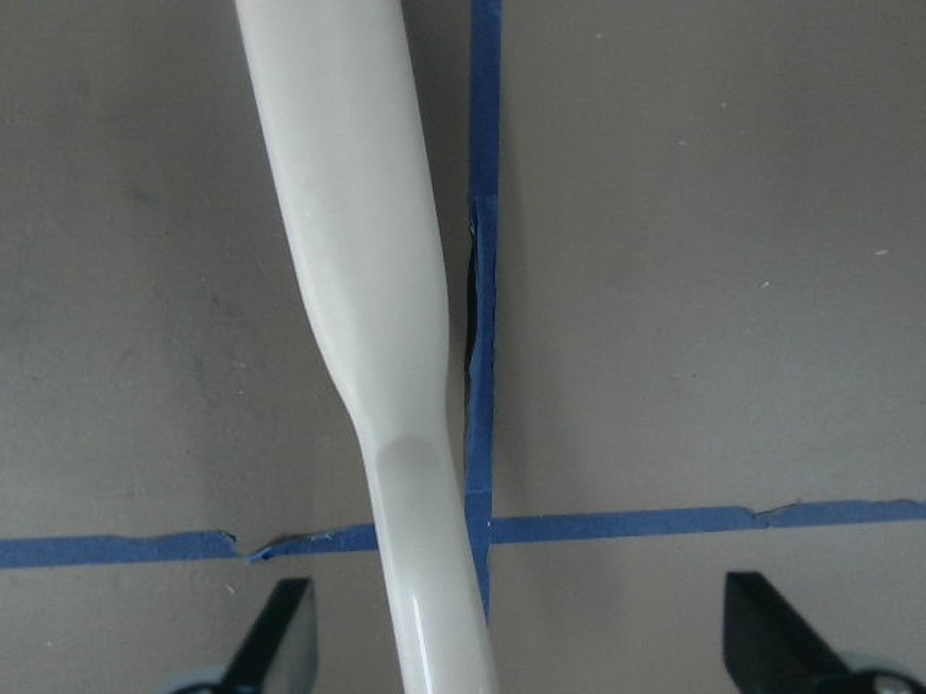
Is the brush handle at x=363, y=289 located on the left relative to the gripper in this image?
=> yep
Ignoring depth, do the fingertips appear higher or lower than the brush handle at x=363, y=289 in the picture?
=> lower
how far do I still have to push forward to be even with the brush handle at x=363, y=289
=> approximately 1.6 centimeters
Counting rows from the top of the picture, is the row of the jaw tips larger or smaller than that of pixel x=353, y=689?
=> smaller
